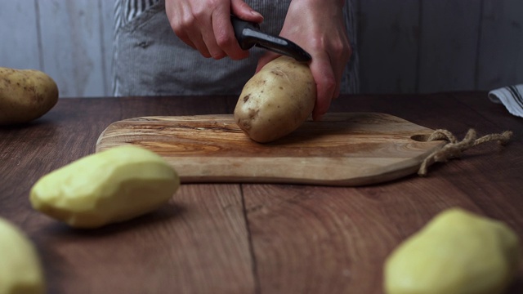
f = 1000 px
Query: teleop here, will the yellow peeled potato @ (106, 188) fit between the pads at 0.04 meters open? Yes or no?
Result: No.
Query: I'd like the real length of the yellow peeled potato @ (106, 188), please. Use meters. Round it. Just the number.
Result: 0.13
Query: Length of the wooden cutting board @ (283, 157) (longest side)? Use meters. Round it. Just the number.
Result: 0.37
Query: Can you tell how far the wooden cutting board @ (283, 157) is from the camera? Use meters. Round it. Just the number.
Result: 1.04
